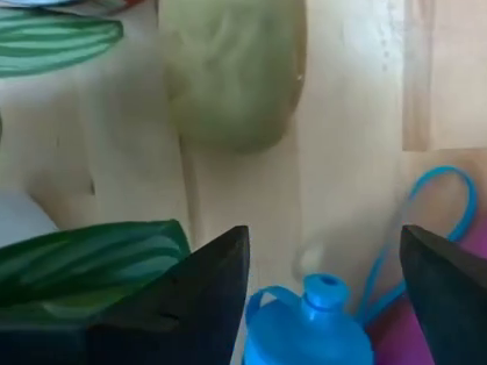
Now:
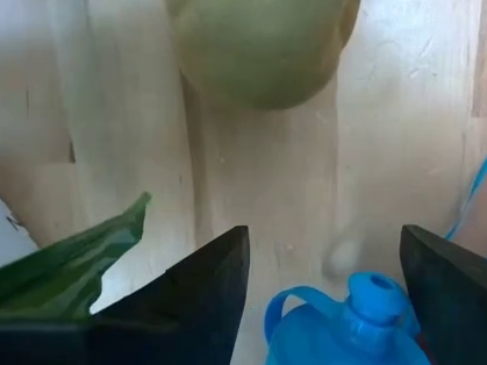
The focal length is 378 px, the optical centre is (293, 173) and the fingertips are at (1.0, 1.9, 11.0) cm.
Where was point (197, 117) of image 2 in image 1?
[189, 158]
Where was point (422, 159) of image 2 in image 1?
[365, 184]
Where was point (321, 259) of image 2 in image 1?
[290, 263]
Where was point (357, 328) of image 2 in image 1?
[310, 315]
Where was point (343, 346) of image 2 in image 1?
[303, 329]
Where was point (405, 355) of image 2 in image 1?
[348, 334]
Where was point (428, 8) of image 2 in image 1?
[364, 71]
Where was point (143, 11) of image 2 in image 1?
[147, 81]
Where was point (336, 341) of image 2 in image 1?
[299, 326]
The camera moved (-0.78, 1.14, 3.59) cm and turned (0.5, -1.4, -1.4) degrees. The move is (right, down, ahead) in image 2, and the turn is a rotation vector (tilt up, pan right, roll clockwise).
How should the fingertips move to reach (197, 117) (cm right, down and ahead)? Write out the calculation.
Same point in image 1: (189, 158)
Lens distortion: small
With the camera's turn undone = (189, 158) rotated by (-0.5, 1.4, 1.4) degrees = (199, 159)
Shift in y = 159 - 117 = 42 px
Pixels from centre = 159 - 173 = -14 px
Depth = (focal length * move down - pixels from centre * move ahead) / shift = (378 * 1.14 - (-14) * 3.59) / 42 = (430.92 - (-50.26)) / 42 = 481.18 / 42 = 11.5 cm
Right of the camera = (x - centre x) * depth / focal length = (197 - 293) * 11.5 / 378 = -2.9 cm
Down from the camera = (y - centre y) * depth / focal length = (117 - 173) * 11.5 / 378 = -1.7 cm
From the fingertips = (right, down, depth) - fingertips = (-2.9, -1.7, 11.5) - (1.0, 1.9, 11.0) = (-3.9, -3.6, 0.5) cm
Between the fingers? no
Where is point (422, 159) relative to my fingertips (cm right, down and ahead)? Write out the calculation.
Same point in image 1: (365, 184)
Lens distortion: small
With the camera's turn undone = (365, 184) rotated by (-0.5, 1.4, 1.4) degrees = (374, 189)
Shift in x = 374 - 422 = -48 px
Pixels from centre = 374 - 293 = 81 px
Depth = (focal length * move right - pixels from centre * move ahead) / shift = (378 * (-0.78) - 81 * 3.59) / (-48) = (-294.84 - 290.79) / (-48) = -585.63 / (-48) = 12.2 cm
Right of the camera = (x - centre x) * depth / focal length = (422 - 293) * 12.2 / 378 = 4.2 cm
Down from the camera = (y - centre y) * depth / focal length = (159 - 173) * 12.2 / 378 = -0.5 cm
From the fingertips = (right, down, depth) - fingertips = (4.2, -0.5, 12.2) - (1.0, 1.9, 11.0) = (3.2, -2.4, 1.2) cm
Between the fingers? no
